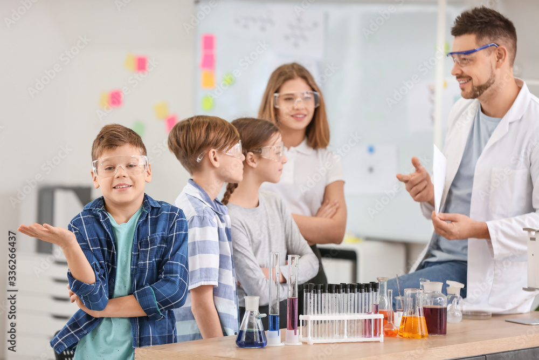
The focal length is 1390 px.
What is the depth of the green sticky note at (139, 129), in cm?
645.7
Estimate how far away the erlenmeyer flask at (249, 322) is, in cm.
357.6
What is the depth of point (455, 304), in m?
4.025
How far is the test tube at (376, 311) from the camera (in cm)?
369.0
